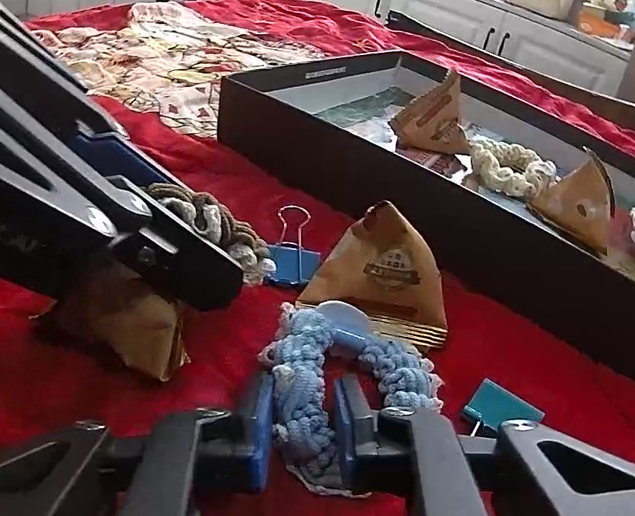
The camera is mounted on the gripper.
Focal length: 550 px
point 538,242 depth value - 8.8 in.
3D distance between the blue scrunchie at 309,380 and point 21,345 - 3.9 in.
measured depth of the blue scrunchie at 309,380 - 5.2 in.
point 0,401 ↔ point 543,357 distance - 8.1 in.
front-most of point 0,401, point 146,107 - Point 0,401.
